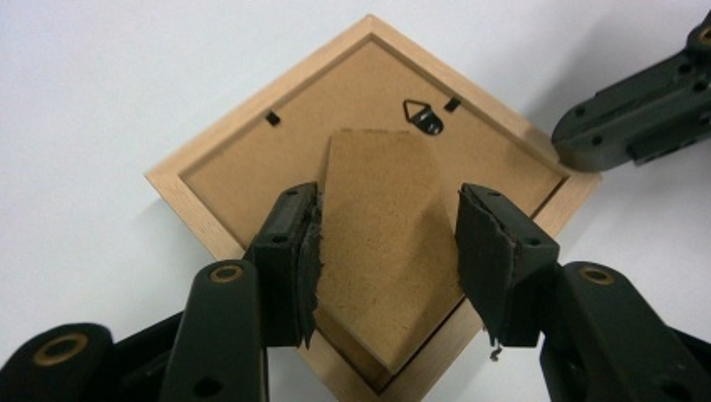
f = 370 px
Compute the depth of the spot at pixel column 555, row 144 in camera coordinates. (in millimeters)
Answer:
118 millimeters.
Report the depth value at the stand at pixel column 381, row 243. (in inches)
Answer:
4.0 inches.
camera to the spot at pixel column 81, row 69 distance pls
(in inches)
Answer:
7.7 inches.
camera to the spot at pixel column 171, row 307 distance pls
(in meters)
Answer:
0.147 meters.
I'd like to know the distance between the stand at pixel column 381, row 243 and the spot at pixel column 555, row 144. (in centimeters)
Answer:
6.8 centimeters.
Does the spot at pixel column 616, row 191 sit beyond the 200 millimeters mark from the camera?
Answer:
Nope.
